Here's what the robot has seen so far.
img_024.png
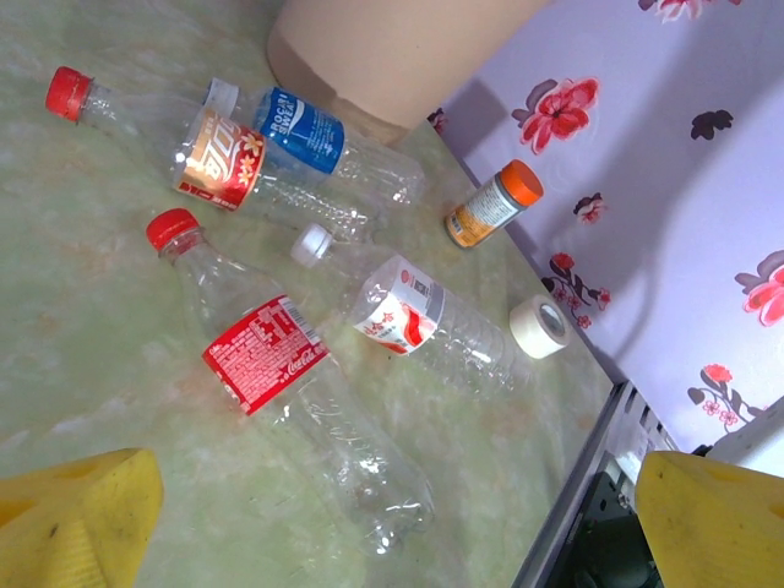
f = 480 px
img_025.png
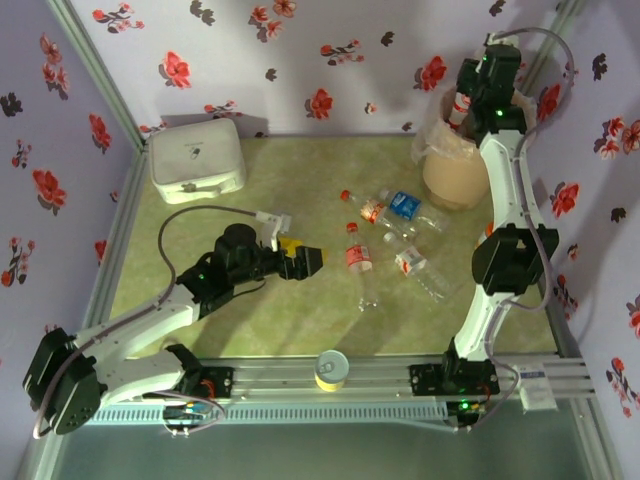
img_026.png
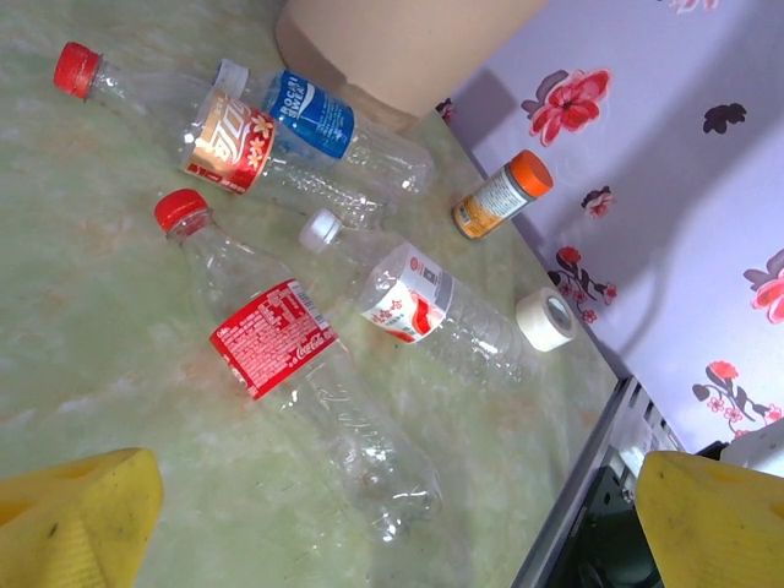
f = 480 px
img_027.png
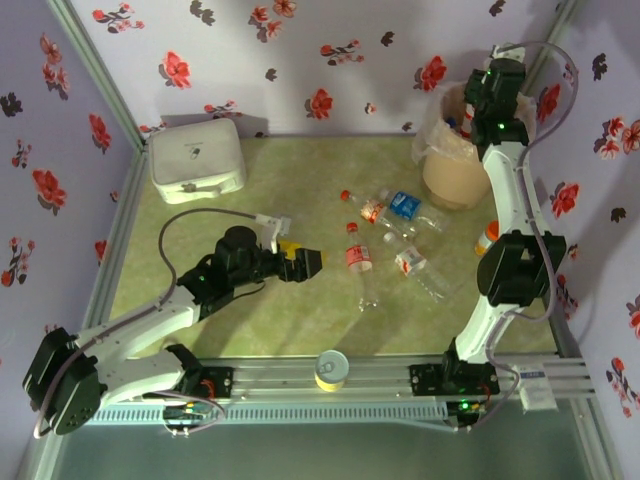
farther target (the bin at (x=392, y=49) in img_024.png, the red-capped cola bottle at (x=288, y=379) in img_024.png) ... The bin
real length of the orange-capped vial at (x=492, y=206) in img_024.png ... 0.118 meters
